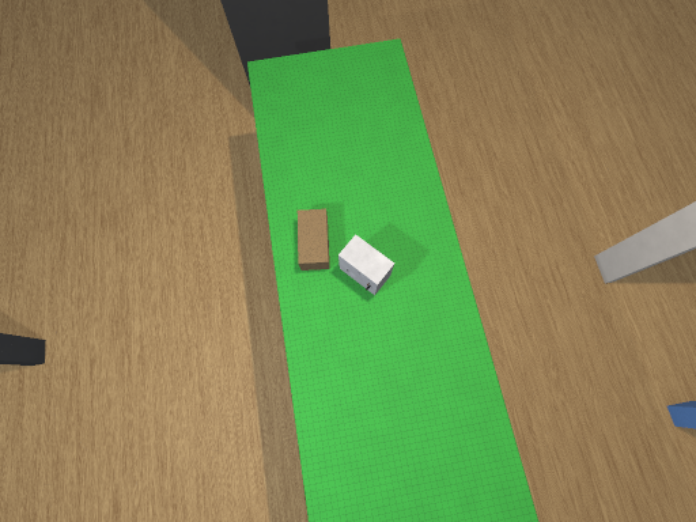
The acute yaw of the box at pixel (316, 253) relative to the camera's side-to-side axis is 87 deg.
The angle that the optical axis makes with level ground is 72 deg.
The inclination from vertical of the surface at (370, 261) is 90 deg.
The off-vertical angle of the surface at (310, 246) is 90 deg.
